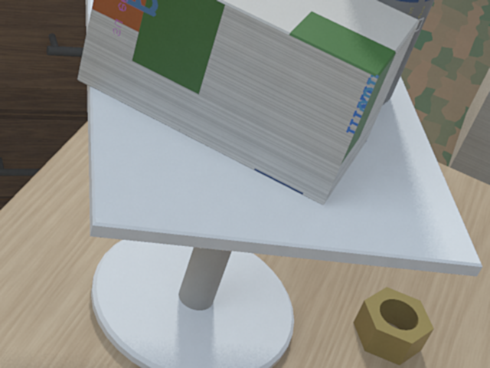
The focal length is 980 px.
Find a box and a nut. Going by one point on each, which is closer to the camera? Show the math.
Box: pixel (254, 76), depth ~ 41.1 cm
Nut: pixel (398, 316), depth ~ 60.2 cm
Comparison: 41.1 < 60.2
Closer to the camera: box
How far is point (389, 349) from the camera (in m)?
0.58
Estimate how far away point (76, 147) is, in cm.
65.4
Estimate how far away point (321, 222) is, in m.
0.42
